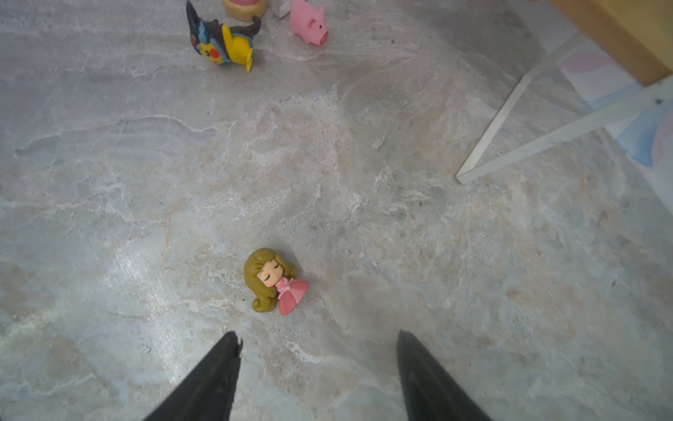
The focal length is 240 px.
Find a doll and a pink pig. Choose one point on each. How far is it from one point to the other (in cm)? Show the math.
Doll: at (267, 271), depth ~ 19.0 cm
Pink pig: at (307, 18), depth ~ 26.0 cm
Difference in the image plane ~ 24.6 cm
Depth difference = 26.0 - 19.0 = 7.0 cm
Distance = sqrt(difference in the image plane**2 + depth difference**2) = sqrt(24.6**2 + 7.0**2) = 25.6 cm
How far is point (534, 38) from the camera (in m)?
0.356
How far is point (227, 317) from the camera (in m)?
0.207
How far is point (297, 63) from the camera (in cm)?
27.5
